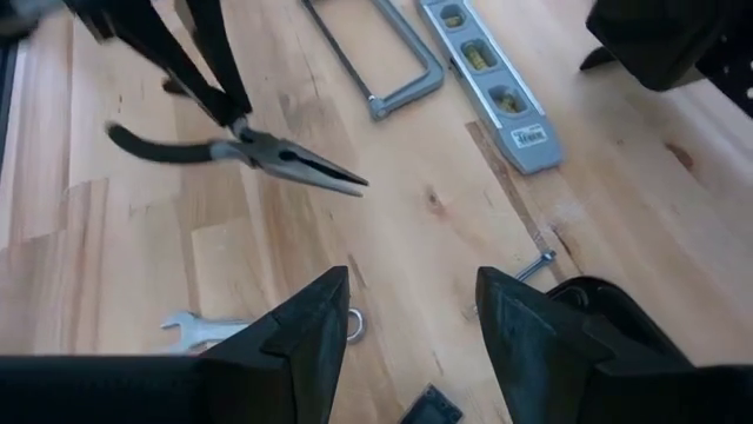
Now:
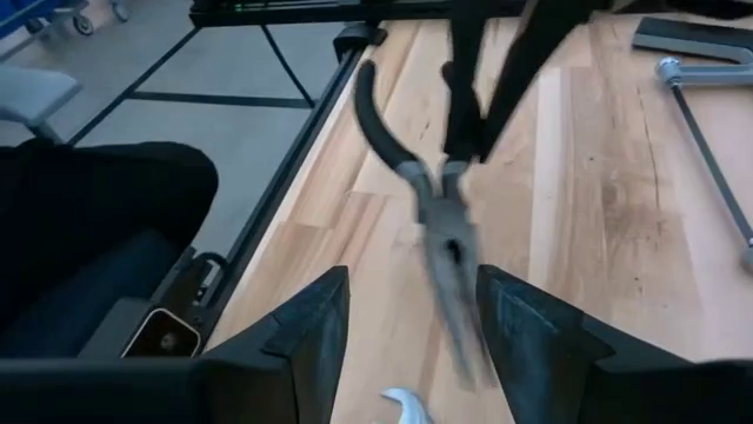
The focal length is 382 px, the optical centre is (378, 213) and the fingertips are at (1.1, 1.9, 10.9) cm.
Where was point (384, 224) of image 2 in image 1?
[114, 201]
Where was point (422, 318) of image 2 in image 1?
[176, 253]
